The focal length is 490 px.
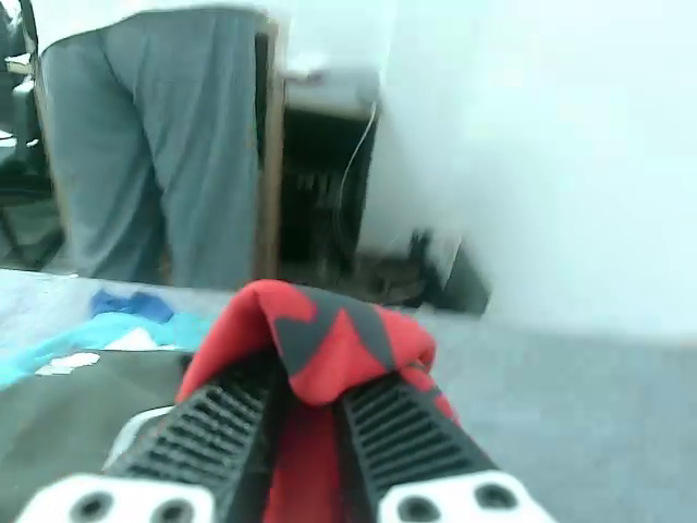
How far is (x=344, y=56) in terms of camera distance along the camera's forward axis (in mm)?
1851

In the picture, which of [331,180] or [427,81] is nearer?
[427,81]

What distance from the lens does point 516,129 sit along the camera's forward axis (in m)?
1.250

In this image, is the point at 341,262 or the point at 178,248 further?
the point at 341,262

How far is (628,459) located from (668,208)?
537 mm

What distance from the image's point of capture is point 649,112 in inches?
33.14

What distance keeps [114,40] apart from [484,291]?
1113 millimetres

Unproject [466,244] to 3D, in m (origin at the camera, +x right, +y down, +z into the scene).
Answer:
(0.390, -0.036, 1.553)

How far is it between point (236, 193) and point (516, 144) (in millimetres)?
717

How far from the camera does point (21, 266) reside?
1838 mm

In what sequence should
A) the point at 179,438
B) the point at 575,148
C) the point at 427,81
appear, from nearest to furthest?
the point at 179,438 < the point at 575,148 < the point at 427,81

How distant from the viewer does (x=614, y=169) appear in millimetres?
923

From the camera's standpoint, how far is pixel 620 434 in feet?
1.509

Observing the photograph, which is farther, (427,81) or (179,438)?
(427,81)

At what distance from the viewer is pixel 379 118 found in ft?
6.097

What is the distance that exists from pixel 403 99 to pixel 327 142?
342mm

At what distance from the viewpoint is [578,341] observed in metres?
0.568

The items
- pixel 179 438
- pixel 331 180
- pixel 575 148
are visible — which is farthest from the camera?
pixel 331 180

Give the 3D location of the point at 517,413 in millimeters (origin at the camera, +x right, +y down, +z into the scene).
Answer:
(166, 149, 472)

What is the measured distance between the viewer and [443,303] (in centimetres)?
176.7

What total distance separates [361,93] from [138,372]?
168.3cm

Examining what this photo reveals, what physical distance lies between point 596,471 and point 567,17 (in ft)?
3.175

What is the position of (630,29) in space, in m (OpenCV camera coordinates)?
(0.510, -0.401, 0.878)
